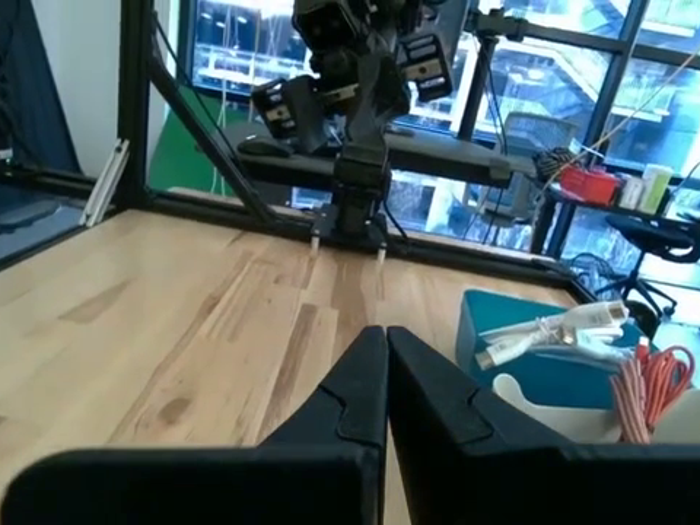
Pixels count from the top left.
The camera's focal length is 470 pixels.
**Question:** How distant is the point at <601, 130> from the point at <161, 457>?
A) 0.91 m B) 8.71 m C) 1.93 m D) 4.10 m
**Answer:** D

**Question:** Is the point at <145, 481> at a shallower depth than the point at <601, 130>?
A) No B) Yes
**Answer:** B

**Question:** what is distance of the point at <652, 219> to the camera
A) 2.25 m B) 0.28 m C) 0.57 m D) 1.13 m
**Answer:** A

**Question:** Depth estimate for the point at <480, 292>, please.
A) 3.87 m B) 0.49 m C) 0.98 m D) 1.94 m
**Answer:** B

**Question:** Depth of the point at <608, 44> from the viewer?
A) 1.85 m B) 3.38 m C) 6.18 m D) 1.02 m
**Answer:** B

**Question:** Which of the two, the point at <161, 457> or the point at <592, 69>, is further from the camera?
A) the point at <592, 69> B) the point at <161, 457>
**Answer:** A

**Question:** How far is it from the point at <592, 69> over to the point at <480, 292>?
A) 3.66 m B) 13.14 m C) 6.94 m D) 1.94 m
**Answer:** A

